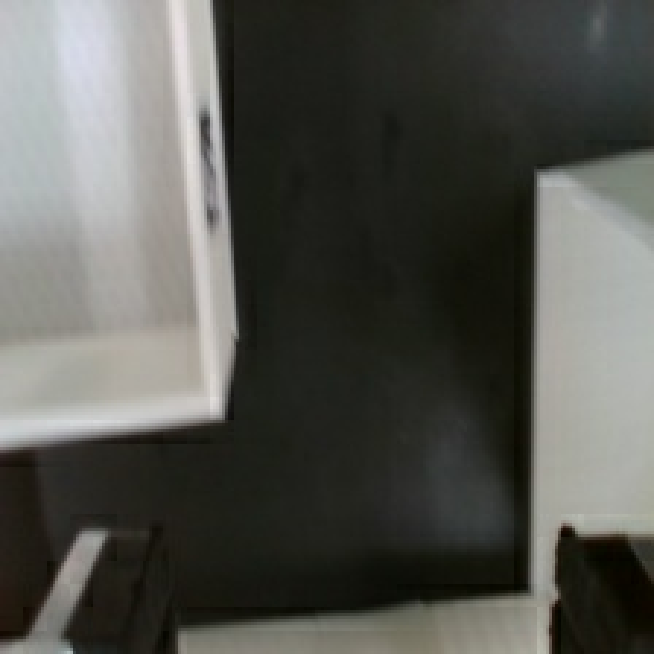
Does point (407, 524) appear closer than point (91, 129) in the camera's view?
No

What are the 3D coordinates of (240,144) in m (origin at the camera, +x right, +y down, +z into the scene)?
(-0.035, -0.038, 0.177)

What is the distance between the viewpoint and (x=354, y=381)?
0.652 ft

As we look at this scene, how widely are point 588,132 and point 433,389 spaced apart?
85 mm

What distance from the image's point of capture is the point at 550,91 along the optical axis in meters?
0.18

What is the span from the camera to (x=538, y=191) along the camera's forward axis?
0.19m

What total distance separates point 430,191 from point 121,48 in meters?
0.12

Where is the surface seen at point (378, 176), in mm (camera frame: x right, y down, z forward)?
(18, -33, 183)

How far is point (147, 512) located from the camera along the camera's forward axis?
203 mm

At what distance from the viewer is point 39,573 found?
20.5 cm

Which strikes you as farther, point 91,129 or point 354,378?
point 354,378

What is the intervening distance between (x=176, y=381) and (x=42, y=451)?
79mm

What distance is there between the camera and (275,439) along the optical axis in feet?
0.66

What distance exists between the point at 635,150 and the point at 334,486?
148 millimetres

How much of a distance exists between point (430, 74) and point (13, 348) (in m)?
0.17

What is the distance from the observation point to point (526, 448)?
21.1 cm

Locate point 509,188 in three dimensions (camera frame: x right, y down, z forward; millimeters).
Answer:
(72, -31, 188)

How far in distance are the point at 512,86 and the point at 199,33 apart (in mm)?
117

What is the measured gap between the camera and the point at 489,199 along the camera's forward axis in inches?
7.40

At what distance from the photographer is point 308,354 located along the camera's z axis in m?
0.20

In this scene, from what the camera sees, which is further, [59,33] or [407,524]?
[407,524]
